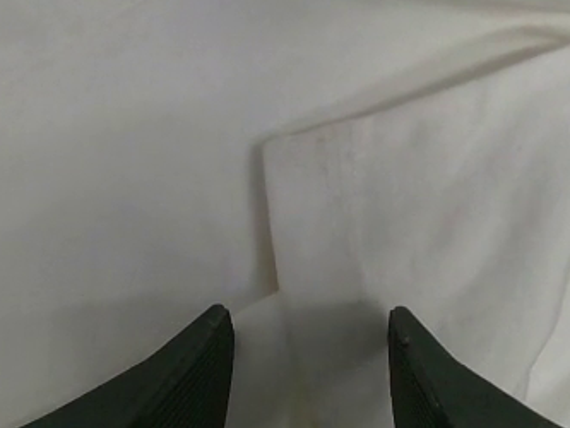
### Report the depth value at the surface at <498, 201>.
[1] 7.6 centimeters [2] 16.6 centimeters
2

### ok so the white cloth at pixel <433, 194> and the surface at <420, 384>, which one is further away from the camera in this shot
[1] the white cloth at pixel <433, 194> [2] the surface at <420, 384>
1

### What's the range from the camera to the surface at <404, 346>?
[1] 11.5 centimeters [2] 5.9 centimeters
1

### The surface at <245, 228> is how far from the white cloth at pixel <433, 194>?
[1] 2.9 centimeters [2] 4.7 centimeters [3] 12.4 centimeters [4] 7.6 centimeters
2

